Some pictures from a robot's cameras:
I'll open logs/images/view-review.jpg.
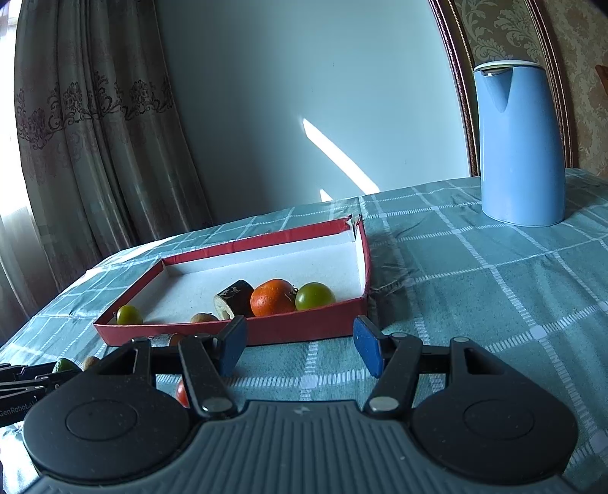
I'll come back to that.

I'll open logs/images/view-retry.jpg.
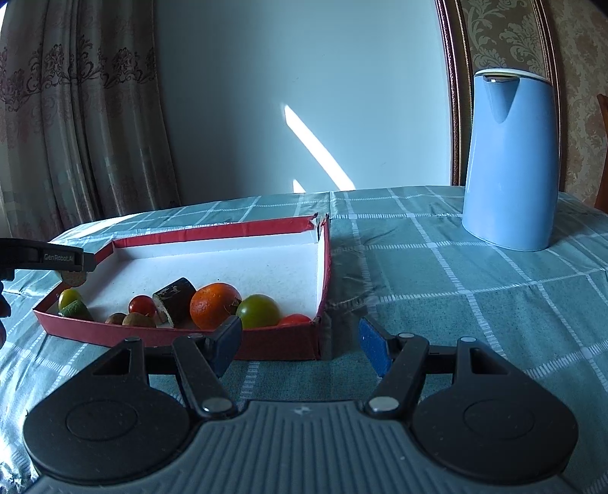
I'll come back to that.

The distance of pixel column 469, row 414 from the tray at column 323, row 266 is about 8.0 inches.
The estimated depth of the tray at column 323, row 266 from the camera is 9.8 inches.
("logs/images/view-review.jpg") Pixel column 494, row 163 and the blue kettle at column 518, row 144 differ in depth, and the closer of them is the blue kettle at column 518, row 144.
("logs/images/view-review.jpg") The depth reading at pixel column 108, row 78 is 31.0 inches.
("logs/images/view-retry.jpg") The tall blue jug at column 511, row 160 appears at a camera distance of 10.1 inches.
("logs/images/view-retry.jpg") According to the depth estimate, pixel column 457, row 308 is 8.2 inches from the camera.
